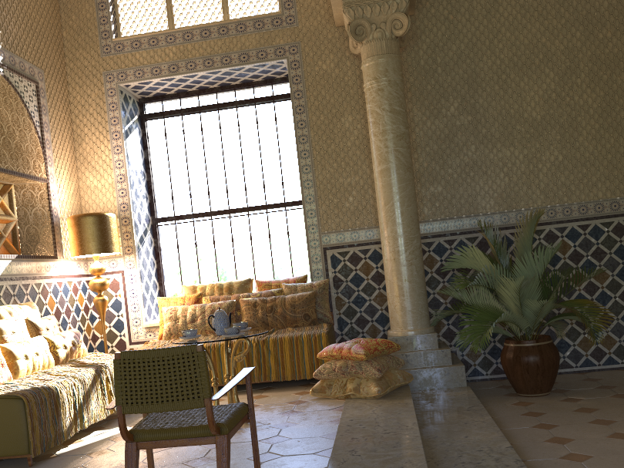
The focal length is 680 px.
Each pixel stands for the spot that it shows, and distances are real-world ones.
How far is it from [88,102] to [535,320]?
7730 mm

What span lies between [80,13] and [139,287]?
4.62 metres

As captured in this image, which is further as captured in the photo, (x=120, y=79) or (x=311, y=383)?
(x=120, y=79)

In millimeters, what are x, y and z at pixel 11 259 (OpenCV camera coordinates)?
(-3954, 333, 8838)

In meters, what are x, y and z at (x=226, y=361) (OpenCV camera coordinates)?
(-0.98, 1.47, 7.74)

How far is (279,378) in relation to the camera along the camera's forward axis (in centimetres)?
939

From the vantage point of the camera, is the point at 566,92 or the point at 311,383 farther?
the point at 566,92

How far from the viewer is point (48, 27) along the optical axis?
10847 mm

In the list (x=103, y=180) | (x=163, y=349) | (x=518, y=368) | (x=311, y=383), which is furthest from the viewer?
(x=103, y=180)

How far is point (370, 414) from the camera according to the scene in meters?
7.25

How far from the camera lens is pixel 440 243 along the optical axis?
417 inches

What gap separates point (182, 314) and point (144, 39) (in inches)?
179

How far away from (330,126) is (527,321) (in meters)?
4.31

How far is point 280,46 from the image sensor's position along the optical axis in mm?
10973

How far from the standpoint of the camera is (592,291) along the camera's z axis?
10343 millimetres

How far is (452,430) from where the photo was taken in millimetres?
6946

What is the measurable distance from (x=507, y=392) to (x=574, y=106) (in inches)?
173

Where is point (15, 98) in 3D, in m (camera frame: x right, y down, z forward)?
(-4.14, -1.89, 9.53)

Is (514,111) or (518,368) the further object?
(514,111)

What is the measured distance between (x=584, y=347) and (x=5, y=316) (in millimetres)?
8143

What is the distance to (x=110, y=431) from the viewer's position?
304 inches

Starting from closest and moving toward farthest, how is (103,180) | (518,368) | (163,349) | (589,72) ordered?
(163,349) < (518,368) < (589,72) < (103,180)

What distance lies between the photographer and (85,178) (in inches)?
442
